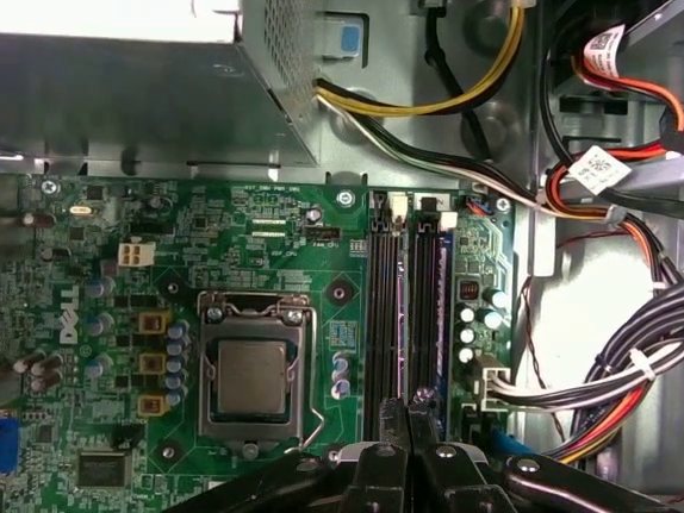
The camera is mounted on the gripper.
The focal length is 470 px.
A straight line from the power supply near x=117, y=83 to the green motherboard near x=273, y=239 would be 12.2 cm long.
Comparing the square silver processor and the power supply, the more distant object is the square silver processor.
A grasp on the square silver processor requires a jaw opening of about 3.0 cm.
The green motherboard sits 21.5 cm from the camera.
